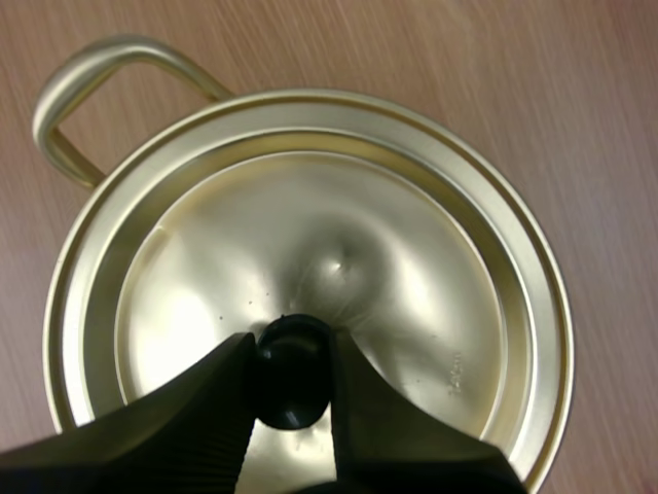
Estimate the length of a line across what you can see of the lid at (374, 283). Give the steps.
Actual span ≈ 16.1 cm
Edge pixels: (67, 242), (567, 309)
Span in pixels = √((567 − 67)² + (309 − 242)²) = 504 px
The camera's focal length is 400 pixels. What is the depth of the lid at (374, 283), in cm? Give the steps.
Distance from the camera = focal length × actual span ÷ span in pixels = 400 × 16.1 ÷ 504 = 12.8 cm
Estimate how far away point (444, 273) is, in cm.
13.4
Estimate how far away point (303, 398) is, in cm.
11.4
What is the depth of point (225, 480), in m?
0.10
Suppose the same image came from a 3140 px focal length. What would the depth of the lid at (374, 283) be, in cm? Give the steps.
Distance from the camera = focal length × actual span ÷ span in pixels = 3140 × 16.1 ÷ 504 = 100.3 cm
